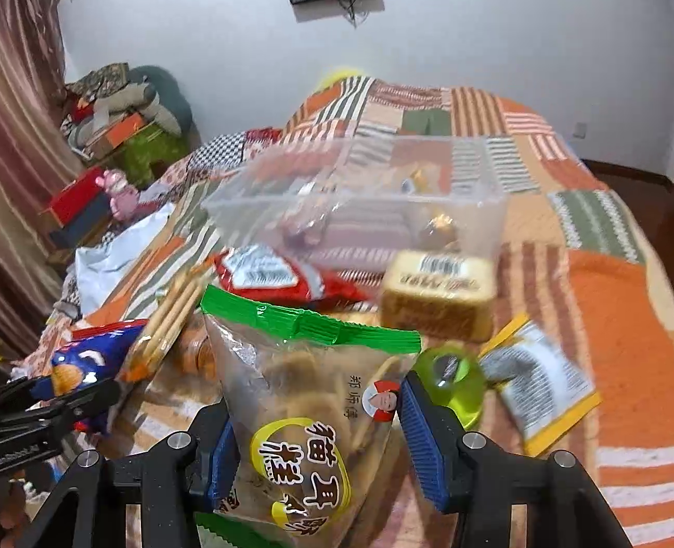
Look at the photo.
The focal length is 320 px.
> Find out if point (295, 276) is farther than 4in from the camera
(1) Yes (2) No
(1) Yes
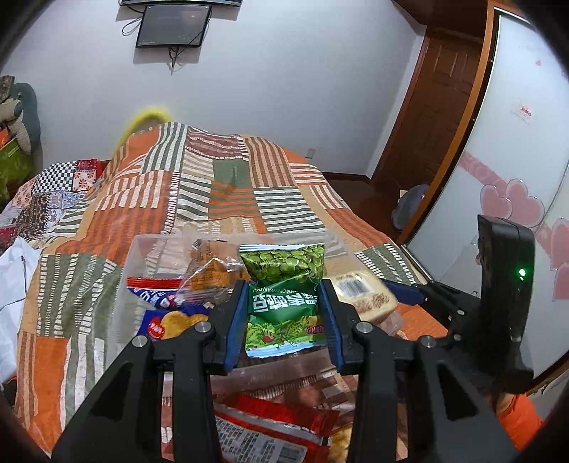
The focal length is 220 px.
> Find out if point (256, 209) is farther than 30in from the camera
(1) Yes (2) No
(2) No
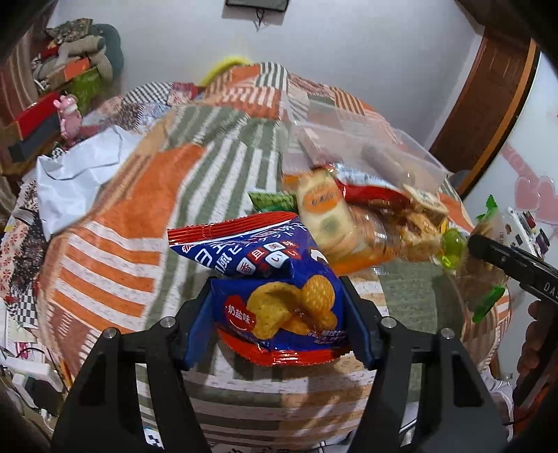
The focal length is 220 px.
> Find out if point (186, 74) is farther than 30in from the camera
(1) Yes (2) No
(1) Yes
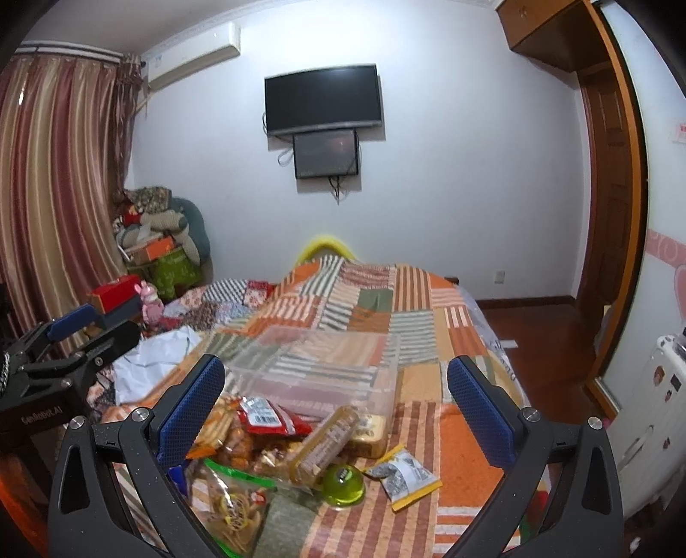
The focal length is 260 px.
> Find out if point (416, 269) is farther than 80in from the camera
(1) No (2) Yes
(1) No
